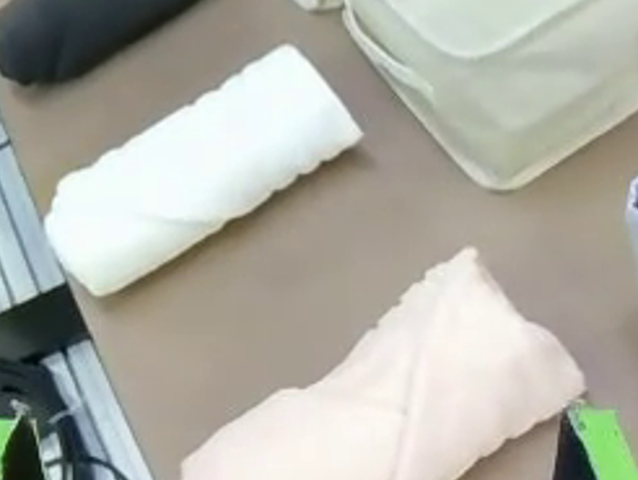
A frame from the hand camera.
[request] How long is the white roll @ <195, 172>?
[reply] ~21.6 centimetres
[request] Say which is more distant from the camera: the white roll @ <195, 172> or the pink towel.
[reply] the white roll
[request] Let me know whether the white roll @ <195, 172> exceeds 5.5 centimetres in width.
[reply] yes
